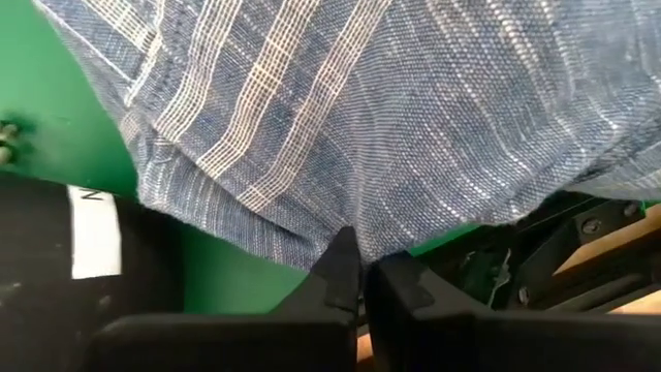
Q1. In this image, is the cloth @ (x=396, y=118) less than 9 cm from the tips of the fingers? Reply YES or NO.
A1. YES

